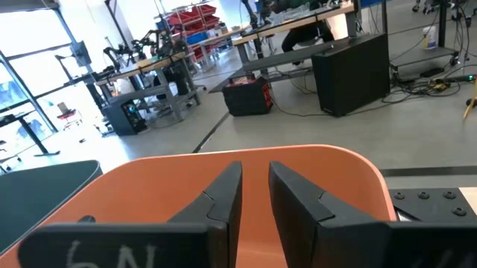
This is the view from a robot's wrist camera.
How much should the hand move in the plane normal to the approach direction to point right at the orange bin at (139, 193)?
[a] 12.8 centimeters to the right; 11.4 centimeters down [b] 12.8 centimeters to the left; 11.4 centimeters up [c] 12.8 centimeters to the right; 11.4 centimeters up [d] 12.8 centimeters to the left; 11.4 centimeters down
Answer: d
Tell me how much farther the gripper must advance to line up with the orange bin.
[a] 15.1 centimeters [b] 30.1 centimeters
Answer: a
